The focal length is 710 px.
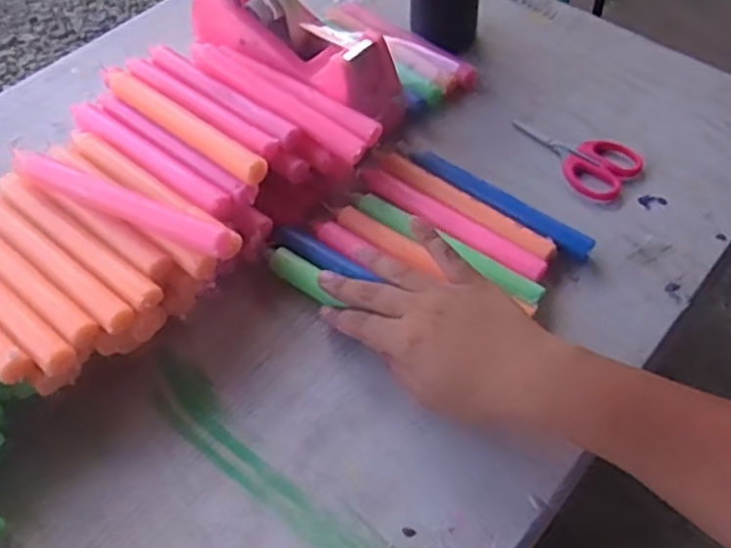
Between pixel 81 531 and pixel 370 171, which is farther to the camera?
pixel 370 171

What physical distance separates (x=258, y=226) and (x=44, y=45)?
1521 mm

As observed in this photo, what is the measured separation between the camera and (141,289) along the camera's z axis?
43.7cm

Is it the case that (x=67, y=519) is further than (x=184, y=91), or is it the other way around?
(x=184, y=91)

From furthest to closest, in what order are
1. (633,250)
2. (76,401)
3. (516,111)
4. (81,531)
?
(516,111), (633,250), (76,401), (81,531)

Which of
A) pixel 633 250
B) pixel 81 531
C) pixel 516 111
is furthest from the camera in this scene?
pixel 516 111

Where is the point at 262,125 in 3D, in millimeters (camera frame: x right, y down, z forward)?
(-75, -109, 519)

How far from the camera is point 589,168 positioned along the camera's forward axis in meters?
0.553

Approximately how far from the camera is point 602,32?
2.170 feet

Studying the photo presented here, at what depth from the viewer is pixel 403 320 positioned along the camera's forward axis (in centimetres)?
43.0

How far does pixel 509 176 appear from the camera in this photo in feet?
1.830

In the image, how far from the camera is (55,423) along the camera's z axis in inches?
17.94

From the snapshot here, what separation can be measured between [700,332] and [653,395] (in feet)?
3.309

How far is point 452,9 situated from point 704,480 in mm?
442

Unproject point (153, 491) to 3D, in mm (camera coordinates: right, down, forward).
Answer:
(-126, 129, 432)

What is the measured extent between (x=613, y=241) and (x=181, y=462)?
335 millimetres

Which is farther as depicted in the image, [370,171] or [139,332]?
[370,171]

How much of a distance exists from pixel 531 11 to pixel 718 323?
0.861 metres

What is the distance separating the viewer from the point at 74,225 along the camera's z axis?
1.542 feet

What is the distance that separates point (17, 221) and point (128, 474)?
0.181 metres

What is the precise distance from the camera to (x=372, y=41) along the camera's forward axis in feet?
1.729

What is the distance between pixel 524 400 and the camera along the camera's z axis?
39.7 centimetres

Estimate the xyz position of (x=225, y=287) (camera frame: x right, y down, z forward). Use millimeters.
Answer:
(-99, 9, 511)
